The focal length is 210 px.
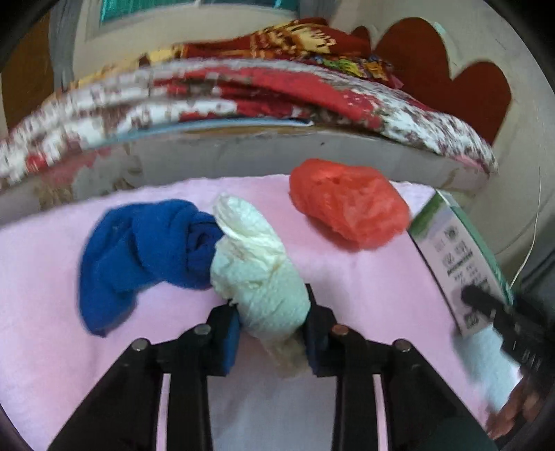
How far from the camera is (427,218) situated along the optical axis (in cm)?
15.8

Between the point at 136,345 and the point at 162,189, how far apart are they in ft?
0.520

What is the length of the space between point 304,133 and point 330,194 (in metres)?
0.158

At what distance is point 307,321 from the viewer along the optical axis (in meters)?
0.088

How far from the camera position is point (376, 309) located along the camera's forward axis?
13.2 cm

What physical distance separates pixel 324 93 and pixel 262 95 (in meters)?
0.092

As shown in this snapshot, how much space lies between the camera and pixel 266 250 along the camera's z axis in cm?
9.3

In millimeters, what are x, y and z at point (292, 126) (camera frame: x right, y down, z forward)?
(28, -140, 244)

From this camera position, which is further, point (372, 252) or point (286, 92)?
point (286, 92)

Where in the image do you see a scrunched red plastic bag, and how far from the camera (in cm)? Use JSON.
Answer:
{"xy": [347, 205], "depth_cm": 12.5}

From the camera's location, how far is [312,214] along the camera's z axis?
0.510 ft

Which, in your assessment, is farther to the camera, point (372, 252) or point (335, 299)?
point (372, 252)

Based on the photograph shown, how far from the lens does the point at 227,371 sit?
0.067 m

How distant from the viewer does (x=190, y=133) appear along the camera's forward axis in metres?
0.212

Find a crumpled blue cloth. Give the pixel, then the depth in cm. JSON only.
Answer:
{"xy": [139, 250], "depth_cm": 10.5}

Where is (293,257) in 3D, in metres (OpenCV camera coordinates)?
(0.016, 0.015, 0.152)

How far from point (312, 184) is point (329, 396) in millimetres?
137

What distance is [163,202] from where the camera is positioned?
11.9 cm

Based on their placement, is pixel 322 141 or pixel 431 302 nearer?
pixel 431 302
